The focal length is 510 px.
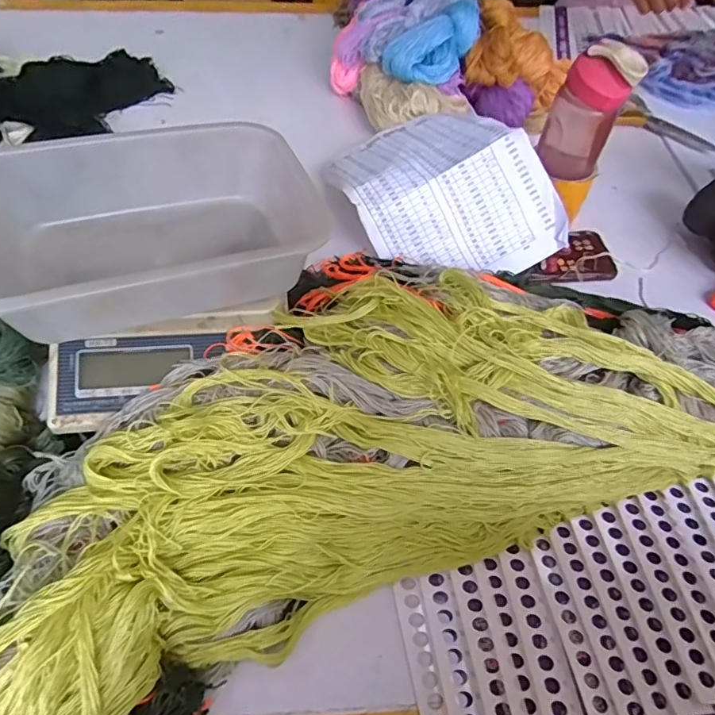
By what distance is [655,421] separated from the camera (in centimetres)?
41.4

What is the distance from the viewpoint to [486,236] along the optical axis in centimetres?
59.9

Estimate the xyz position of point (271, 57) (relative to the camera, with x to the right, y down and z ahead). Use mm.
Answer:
(-151, -515, 913)

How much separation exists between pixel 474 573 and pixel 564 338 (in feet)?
0.674

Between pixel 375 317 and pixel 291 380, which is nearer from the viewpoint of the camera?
pixel 291 380

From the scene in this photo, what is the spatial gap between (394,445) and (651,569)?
211 millimetres

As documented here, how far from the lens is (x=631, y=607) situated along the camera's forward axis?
35.6 centimetres

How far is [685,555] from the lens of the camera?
1.232 ft

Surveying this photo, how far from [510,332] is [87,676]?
386 millimetres

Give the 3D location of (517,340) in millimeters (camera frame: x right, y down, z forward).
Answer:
(134, -12, 430)

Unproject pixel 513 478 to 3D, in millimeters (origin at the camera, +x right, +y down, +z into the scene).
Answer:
(121, 95, 391)

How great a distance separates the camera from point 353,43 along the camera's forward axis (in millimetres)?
794

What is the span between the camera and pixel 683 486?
412mm

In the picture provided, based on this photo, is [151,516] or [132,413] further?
[132,413]

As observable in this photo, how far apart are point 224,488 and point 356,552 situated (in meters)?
0.111

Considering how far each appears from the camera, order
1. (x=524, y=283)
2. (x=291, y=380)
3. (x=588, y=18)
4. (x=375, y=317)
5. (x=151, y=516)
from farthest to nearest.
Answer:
(x=588, y=18) > (x=524, y=283) > (x=375, y=317) > (x=291, y=380) > (x=151, y=516)

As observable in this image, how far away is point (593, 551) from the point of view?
38.5 cm

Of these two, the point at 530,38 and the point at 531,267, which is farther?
the point at 530,38

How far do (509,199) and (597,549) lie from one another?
0.385 m

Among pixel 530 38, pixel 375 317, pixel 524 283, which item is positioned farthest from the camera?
pixel 530 38

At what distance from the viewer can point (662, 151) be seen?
2.635 ft

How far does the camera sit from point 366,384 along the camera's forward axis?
410 mm

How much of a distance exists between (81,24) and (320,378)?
3.244 ft
